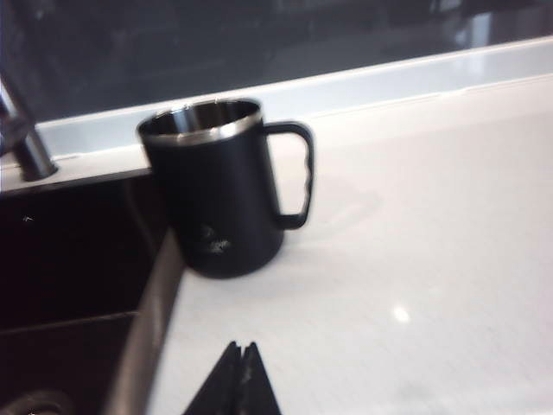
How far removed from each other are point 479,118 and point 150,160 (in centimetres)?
41.6

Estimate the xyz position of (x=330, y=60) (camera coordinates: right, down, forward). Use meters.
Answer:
(0.073, -0.215, 0.583)

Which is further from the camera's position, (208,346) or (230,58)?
(230,58)

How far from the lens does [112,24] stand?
54.0cm

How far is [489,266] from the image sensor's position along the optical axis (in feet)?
0.846

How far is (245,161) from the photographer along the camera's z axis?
0.830 feet

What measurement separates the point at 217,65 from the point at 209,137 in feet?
1.241

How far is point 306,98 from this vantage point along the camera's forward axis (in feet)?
1.904

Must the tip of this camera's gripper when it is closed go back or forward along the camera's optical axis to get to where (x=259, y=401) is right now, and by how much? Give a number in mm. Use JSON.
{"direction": "back", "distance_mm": 19}

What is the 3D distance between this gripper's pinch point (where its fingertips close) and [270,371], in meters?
0.128

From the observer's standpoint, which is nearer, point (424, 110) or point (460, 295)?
point (460, 295)

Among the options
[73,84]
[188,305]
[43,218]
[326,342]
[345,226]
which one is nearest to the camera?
[326,342]

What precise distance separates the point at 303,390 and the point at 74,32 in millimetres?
558

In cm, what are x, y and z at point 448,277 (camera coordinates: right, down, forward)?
(10.8, 4.6, 25.5)

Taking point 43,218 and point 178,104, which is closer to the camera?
point 43,218

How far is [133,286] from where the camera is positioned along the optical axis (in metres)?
0.319

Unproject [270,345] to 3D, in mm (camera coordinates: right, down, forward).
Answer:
(-7, 81, 228)

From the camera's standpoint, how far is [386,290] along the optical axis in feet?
0.829

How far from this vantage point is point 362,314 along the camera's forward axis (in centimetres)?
23.8

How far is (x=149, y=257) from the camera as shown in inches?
13.90

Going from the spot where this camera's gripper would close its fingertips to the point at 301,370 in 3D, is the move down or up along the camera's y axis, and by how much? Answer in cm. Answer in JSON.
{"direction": "down", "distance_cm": 5.0}

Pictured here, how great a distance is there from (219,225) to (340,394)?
12.7 cm

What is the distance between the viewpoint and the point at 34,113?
580 millimetres

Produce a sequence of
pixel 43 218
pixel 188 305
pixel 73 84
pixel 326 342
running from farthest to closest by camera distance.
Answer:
pixel 73 84 > pixel 43 218 > pixel 188 305 > pixel 326 342

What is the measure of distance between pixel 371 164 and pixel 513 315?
0.742 ft

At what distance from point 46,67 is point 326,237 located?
0.492 metres

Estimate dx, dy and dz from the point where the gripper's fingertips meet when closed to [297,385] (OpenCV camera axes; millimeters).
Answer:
(17, 55, 107)
